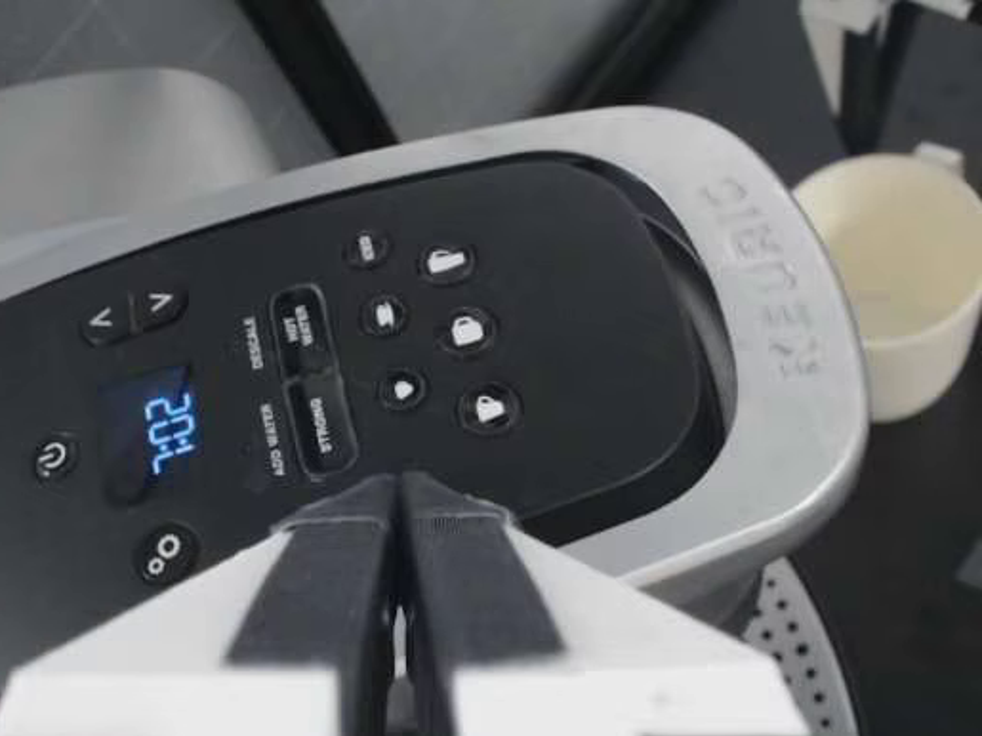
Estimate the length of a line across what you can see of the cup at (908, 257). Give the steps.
Real span ≈ 8.7 cm
Endpoints: (873, 154), (951, 381)
Span in pixels = √((951 − 873)² + (381 − 154)²) = 240 px
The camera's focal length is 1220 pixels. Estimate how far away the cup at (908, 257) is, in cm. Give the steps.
Distance from the camera = focal length × real span ÷ span in pixels = 1220 × 8.7 ÷ 240 = 44.2 cm
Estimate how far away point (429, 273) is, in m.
0.22
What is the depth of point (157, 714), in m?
0.06
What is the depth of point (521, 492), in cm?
19.7
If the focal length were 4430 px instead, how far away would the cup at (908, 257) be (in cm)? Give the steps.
Distance from the camera = focal length × real span ÷ span in pixels = 4430 × 8.7 ÷ 240 = 160.6 cm
